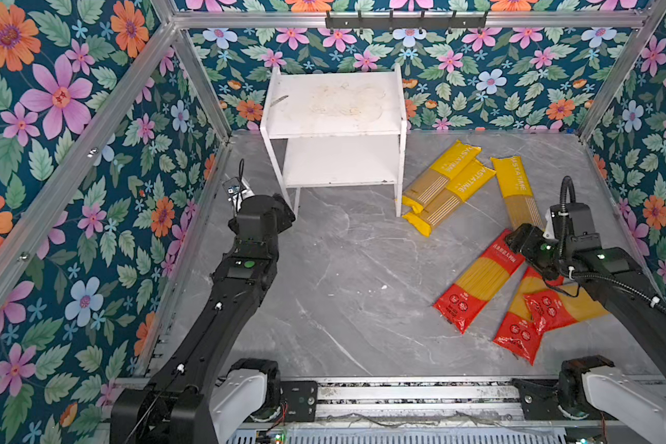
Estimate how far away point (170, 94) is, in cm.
99.3
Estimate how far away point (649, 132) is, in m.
0.972
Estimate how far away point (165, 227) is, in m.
0.976
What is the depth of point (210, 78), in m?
1.111
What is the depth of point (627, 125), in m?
1.064
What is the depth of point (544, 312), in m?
0.822
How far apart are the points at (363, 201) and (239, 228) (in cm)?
48.3
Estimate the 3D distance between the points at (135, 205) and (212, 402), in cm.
52.7
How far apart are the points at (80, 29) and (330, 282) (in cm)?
72.7
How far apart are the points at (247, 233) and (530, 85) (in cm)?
91.0
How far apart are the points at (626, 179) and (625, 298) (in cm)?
66.8
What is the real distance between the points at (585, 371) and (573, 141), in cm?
77.1
